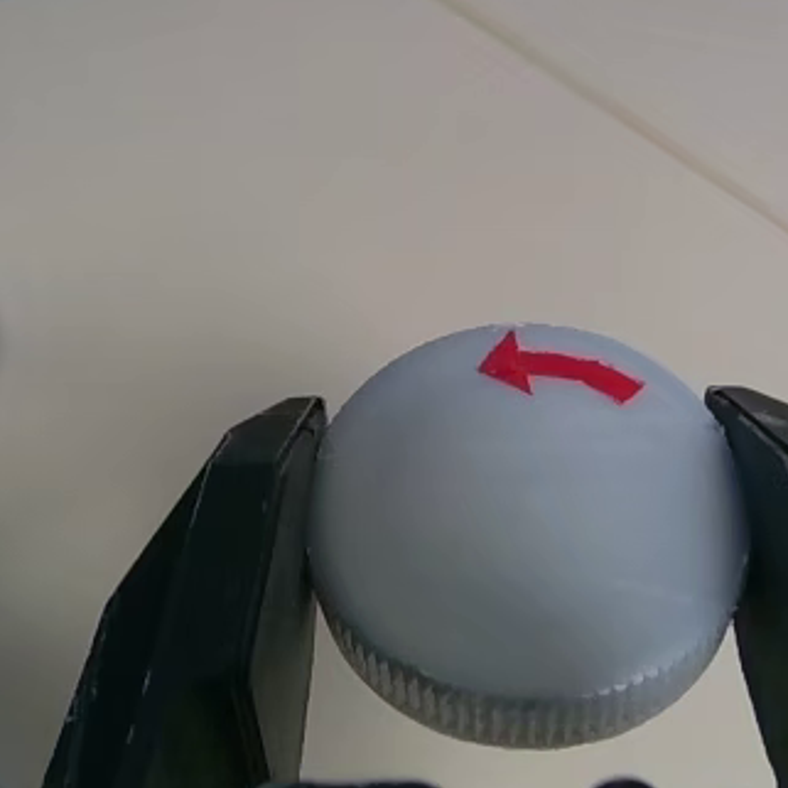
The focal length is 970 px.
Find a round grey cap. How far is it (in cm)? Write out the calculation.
Position in the image: (529, 516)
Edges: (312, 536), (745, 536)
Span in pixels = 745 − 312 = 433 px
True span ≈ 4.8 cm
Depth = focal length × true span / span in pixels = 970 × 4.8 / 433 = 10.8 cm
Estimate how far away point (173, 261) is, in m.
0.470
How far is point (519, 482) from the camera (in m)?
0.104
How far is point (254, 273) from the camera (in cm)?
46.6
